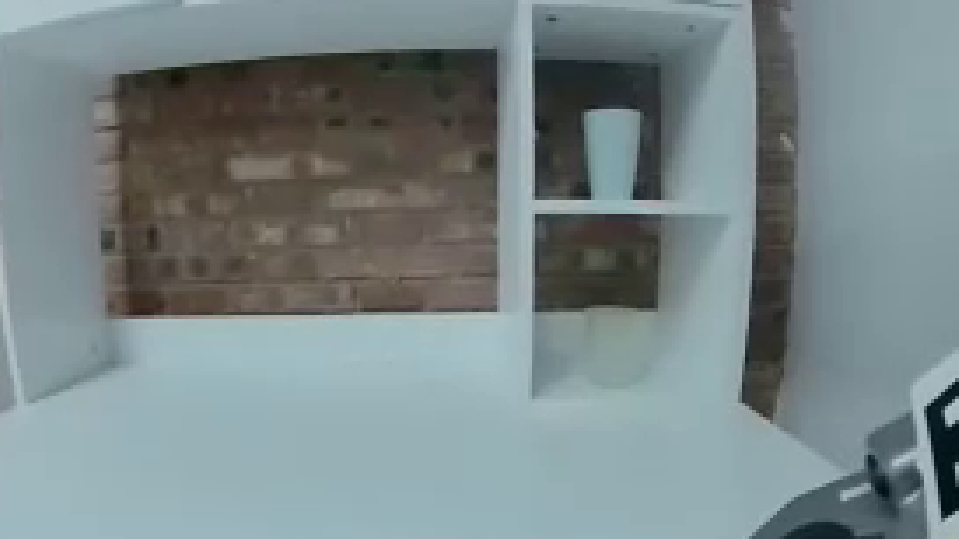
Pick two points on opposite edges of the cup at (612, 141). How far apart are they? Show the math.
True span ≈ 12.6 cm
Endpoints: (612, 106), (612, 201)
Span in the image = 201 - 106 = 95 px
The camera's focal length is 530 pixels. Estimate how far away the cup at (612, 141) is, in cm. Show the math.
Distance from the camera = focal length * true span / span in the image = 530 * 12.6 / 95 = 70.3 cm
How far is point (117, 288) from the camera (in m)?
0.897
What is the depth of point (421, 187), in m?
0.891
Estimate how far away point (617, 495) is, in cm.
43.6
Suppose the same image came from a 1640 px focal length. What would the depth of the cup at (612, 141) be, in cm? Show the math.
Distance from the camera = focal length * true span / span in the image = 1640 * 12.6 / 95 = 217.5 cm
